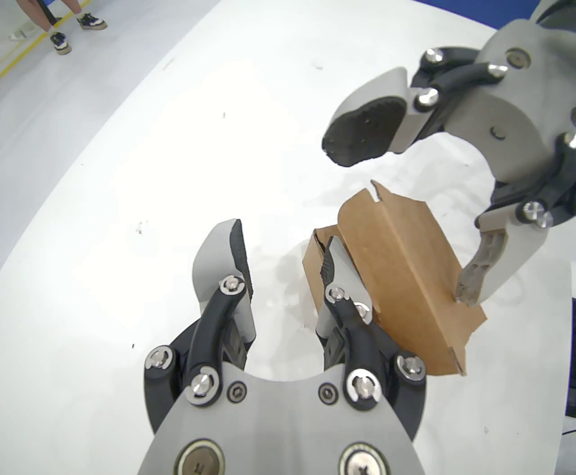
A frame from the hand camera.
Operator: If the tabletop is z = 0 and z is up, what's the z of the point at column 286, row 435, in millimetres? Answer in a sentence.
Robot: Its height is 145 mm.
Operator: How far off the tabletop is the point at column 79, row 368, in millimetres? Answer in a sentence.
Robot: It's 0 mm up.
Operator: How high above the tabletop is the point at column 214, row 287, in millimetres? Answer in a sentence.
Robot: Its height is 123 mm.
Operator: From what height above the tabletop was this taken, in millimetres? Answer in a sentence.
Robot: The camera is at 208 mm.
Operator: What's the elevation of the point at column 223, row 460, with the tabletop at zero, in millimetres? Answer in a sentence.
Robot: Its height is 148 mm.
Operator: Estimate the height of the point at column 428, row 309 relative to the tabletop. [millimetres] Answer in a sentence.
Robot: It's 123 mm up.
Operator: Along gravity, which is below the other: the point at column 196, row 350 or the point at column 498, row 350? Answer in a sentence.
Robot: The point at column 498, row 350 is lower.
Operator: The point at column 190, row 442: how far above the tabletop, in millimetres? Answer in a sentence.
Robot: Its height is 146 mm.
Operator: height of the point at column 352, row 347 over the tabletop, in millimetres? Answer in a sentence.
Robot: It's 133 mm up.
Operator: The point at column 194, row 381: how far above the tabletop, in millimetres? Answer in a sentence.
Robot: It's 142 mm up.
